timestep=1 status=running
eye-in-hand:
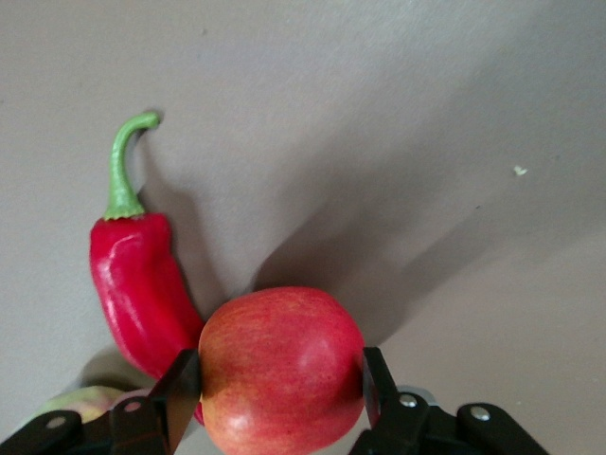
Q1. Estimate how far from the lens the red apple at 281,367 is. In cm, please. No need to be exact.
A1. 14 cm

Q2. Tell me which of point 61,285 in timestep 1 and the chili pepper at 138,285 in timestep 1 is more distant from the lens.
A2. point 61,285 in timestep 1

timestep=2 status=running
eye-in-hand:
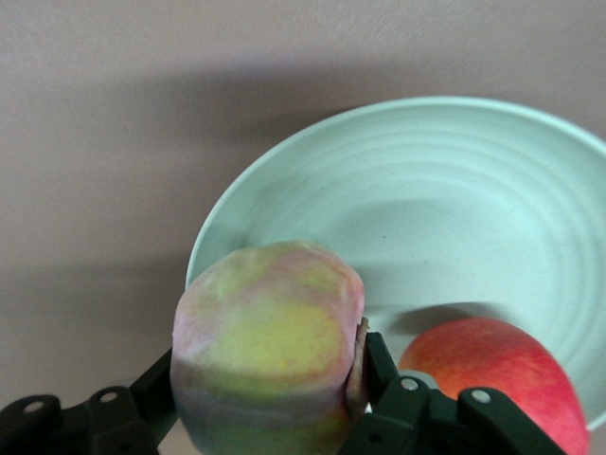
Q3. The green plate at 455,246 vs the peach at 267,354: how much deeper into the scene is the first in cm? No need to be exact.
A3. 7 cm

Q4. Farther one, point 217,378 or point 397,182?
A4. point 397,182

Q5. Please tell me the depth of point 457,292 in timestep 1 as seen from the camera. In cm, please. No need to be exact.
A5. 19 cm

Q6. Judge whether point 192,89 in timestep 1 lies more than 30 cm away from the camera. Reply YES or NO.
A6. NO

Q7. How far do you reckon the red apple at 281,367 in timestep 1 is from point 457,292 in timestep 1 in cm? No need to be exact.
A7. 10 cm

